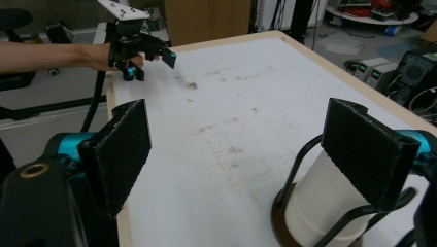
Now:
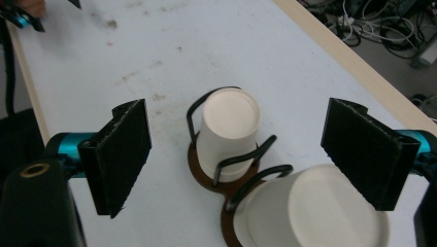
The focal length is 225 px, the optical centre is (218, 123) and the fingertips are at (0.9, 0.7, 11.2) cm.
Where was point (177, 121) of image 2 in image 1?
[256, 177]
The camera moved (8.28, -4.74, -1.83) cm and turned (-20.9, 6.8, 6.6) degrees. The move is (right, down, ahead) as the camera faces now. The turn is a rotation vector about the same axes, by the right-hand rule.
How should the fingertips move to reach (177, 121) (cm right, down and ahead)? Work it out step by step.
In image 1: (256, 177)
Lens distortion: small
With the camera's turn undone = (256, 177) rotated by (20.9, -6.8, -6.6) degrees = (229, 91)
Parallax in x = 229 - 177 = 52 px
Pixels from centre = 229 - 218 = 11 px
Depth = (focal length × move right - pixels from centre × move ahead) / parallax = (225 × 8.28 - 11 × (-1.83)) / 52 = (1863 - (-20.13)) / 52 = 1883.13 / 52 = 36.2 cm
Right of the camera ≈ -6.5 cm
Down from the camera ≈ -0.2 cm
From the fingertips = (right, down, depth) - fingertips = (-6.5, -0.2, 36.2) - (0.9, 0.7, 11.2) = (-7.4, -0.9, 25.0) cm
Between the fingers? no
